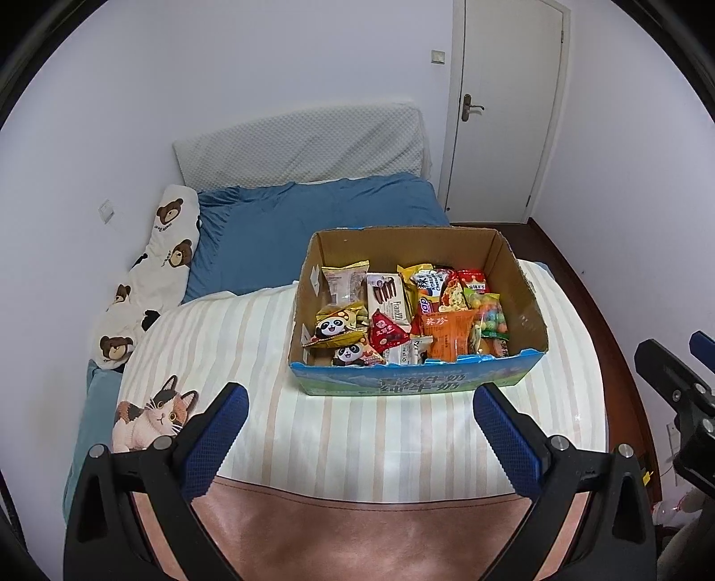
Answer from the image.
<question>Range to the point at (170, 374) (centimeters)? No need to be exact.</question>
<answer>37 cm.</answer>
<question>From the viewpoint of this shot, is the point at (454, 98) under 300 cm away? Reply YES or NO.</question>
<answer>YES</answer>
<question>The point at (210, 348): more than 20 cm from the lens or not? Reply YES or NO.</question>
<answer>YES</answer>
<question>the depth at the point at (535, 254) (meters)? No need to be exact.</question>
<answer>1.84 m, roughly.</answer>
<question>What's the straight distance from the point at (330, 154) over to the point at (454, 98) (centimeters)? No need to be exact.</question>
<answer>94 cm</answer>
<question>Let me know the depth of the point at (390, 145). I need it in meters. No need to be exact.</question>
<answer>Close to 1.56 m.</answer>
